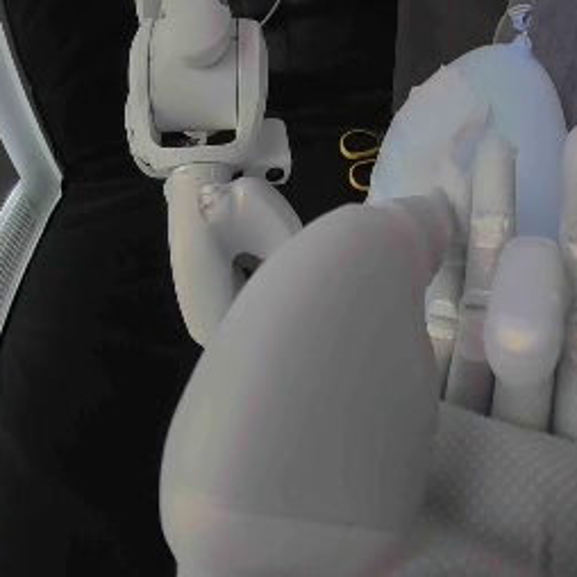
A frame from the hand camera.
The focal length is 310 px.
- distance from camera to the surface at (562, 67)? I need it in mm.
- 151 mm
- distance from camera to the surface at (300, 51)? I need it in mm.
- 1068 mm
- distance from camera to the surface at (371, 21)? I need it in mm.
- 957 mm
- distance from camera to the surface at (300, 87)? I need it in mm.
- 1165 mm
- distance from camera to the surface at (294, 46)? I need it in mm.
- 1059 mm
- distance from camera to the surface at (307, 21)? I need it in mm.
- 988 mm
